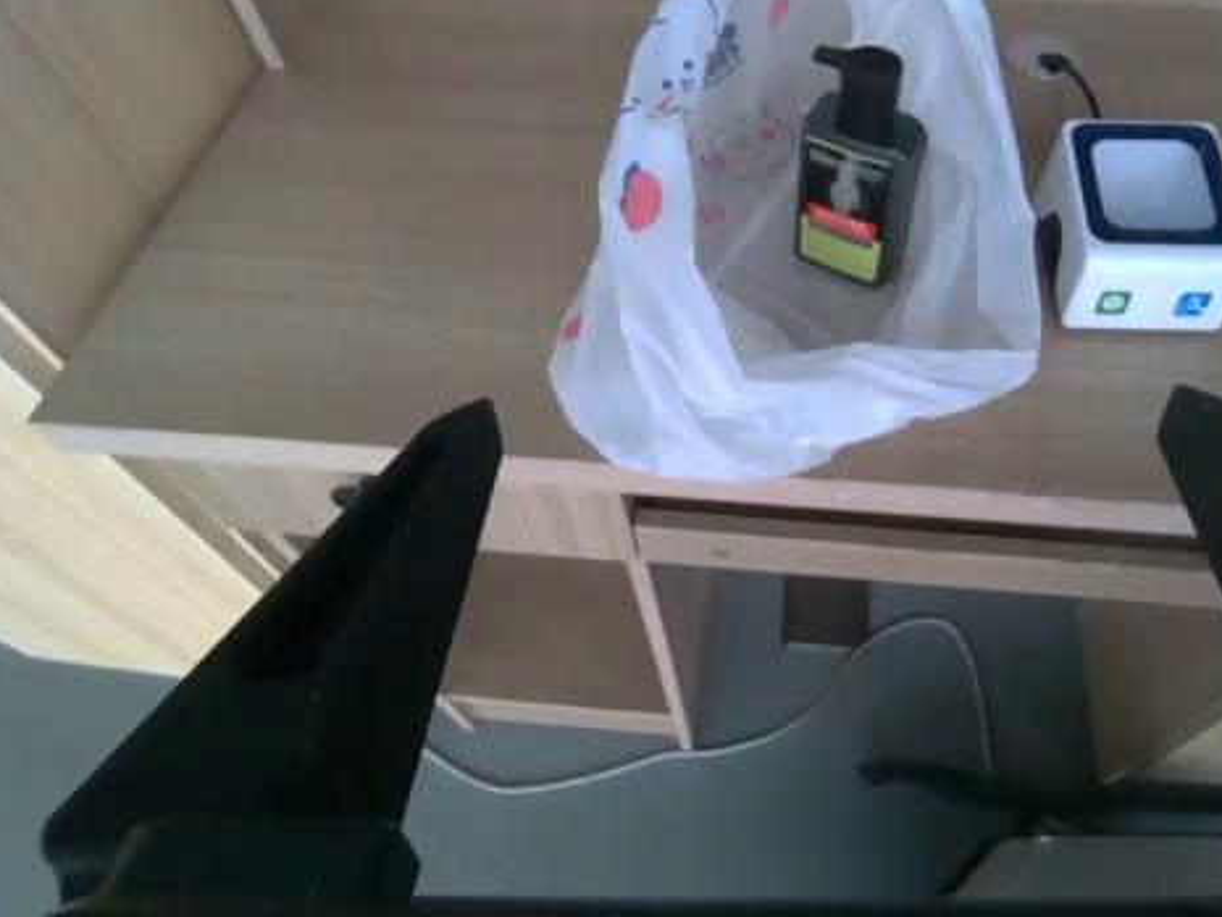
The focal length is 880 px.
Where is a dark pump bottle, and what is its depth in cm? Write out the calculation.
Location: (865, 140)
Edge pixels: (843, 275), (878, 49)
Span in the image = √((878 - 843)² + (275 - 49)²) = 229 px
Real span ≈ 13.0 cm
Distance = focal length · real span / span in the image = 880 · 13.0 / 229 = 50.0 cm
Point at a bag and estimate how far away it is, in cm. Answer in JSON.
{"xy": [713, 363], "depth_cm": 36.7}
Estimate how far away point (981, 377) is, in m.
0.425
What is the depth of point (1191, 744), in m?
0.844
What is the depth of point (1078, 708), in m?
1.111
